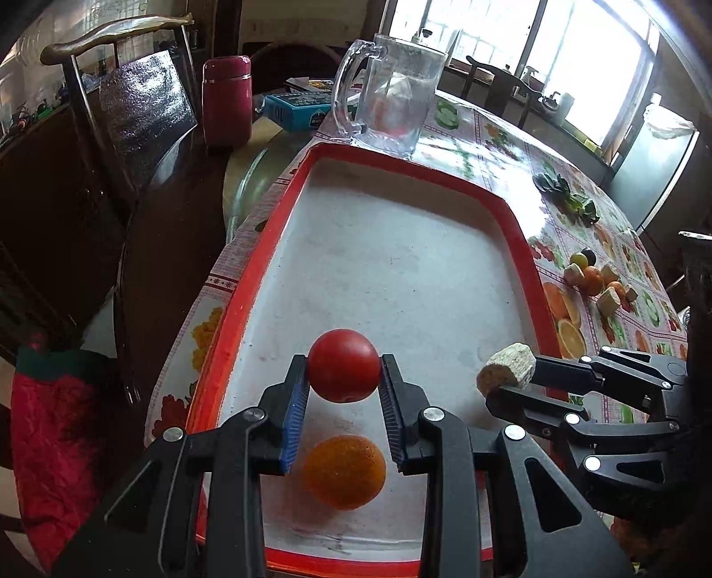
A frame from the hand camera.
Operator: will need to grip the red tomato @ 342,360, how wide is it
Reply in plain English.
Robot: The breadth of the red tomato @ 342,360 is about 3.0 centimetres.
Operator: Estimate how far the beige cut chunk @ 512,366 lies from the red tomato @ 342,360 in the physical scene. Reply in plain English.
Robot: As the crow flies, the red tomato @ 342,360 to the beige cut chunk @ 512,366 is 8.8 centimetres.
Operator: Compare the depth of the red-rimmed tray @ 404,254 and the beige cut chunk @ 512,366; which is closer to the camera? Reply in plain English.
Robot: In the depth comparison of the red-rimmed tray @ 404,254 and the beige cut chunk @ 512,366, the closer one is the beige cut chunk.
